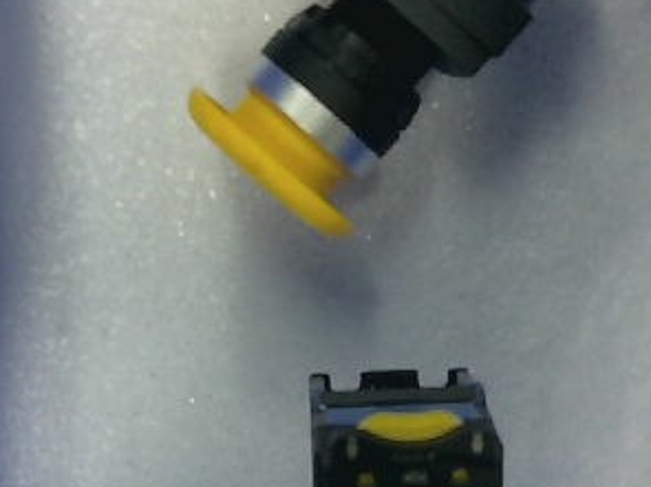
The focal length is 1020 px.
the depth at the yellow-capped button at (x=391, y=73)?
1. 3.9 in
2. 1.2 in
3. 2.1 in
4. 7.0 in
4. 7.0 in
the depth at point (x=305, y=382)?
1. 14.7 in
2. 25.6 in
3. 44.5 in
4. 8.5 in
4. 8.5 in
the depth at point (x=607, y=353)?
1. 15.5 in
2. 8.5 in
2. 8.5 in
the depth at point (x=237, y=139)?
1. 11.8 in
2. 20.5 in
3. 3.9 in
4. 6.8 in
4. 6.8 in
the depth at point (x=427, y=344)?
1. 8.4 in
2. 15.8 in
1. 8.4 in
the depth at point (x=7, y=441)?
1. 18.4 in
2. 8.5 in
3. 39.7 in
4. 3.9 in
2. 8.5 in
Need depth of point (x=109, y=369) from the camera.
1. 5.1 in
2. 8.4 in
2. 8.4 in
